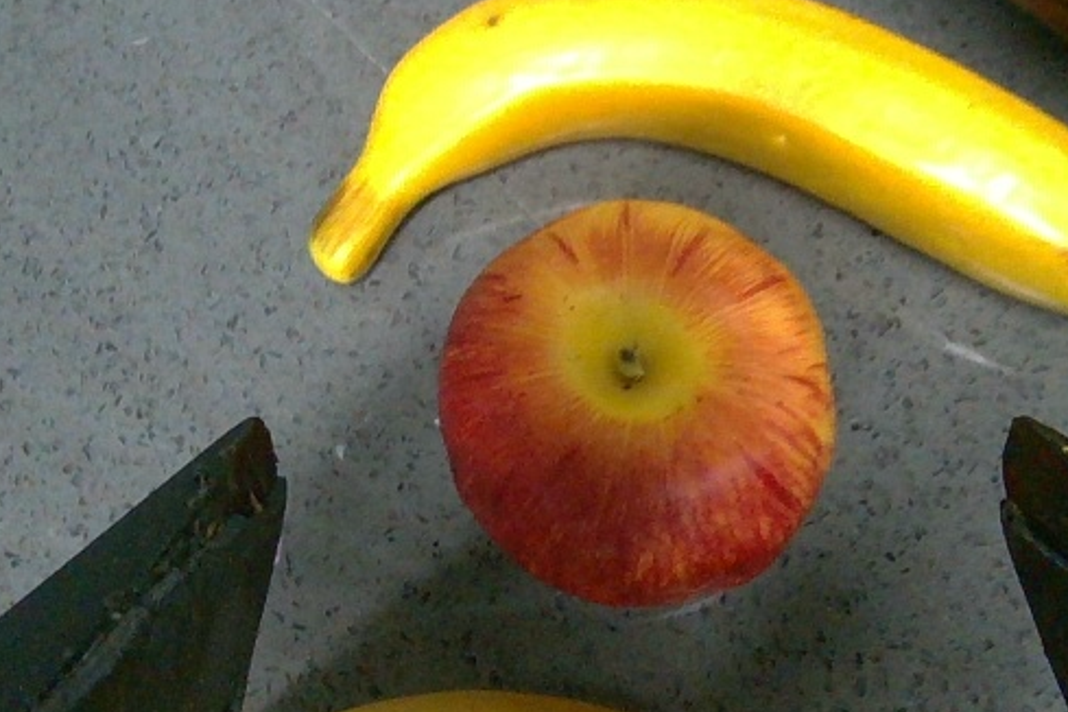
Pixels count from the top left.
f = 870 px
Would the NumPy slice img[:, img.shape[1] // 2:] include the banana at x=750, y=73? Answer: yes
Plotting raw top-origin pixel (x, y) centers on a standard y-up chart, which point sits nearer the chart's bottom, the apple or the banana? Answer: the banana
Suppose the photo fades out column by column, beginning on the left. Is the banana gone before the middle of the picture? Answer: no
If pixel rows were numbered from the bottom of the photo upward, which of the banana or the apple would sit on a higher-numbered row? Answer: the banana
